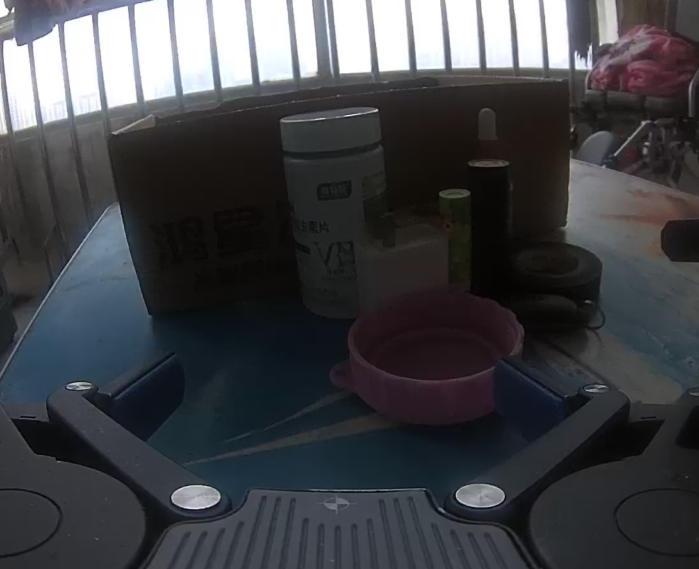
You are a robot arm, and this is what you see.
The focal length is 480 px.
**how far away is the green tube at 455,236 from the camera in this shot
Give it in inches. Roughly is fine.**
9 in

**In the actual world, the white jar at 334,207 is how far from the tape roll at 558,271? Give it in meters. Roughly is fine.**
0.11 m

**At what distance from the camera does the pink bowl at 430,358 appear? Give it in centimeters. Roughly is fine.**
20 cm

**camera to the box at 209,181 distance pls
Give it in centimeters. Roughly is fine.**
25 cm

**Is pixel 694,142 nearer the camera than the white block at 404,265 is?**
no

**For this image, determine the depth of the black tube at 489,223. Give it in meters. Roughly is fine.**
0.22 m

